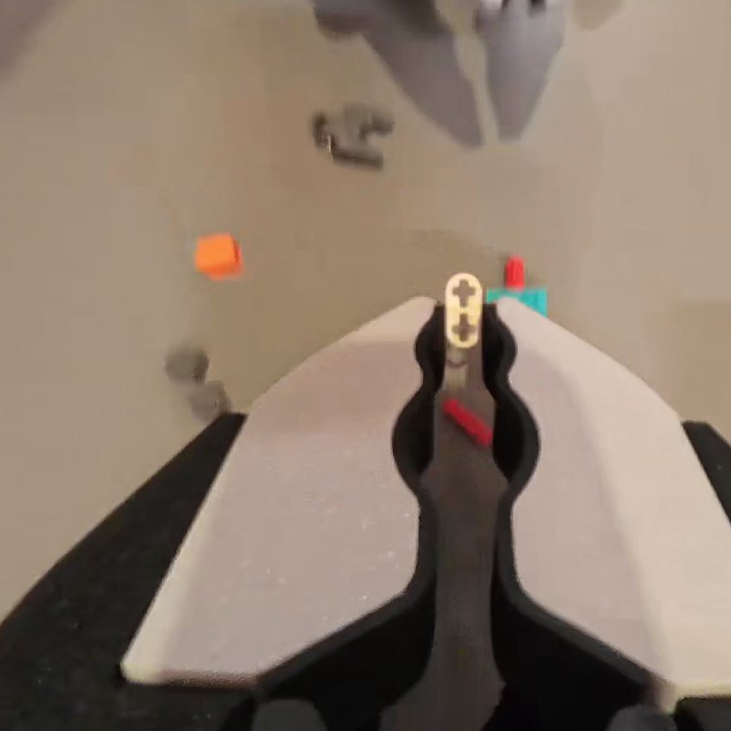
[request] Depth to the orange brick located at (216,255), please.
(A) 612 millimetres (B) 1073 millimetres (C) 199 millimetres (D) 349 millimetres
[reply] C
[request] which one closer to camera, the spot at (181,457) or the spot at (602,8)?
(A) the spot at (181,457) (B) the spot at (602,8)
[reply] A
[request] From the camera's point of view, is the spot at (664,677) or the spot at (200,398) farther away?
(A) the spot at (200,398) (B) the spot at (664,677)
[reply] A
[request] I want to know how far the spot at (592,241) is from the camera.
(A) 190 millimetres (B) 93 millimetres (C) 45 millimetres (D) 389 millimetres
[reply] A
[request] Guess how far the spot at (239,395) is from the lens.
(A) 398 millimetres (B) 196 millimetres
[reply] B
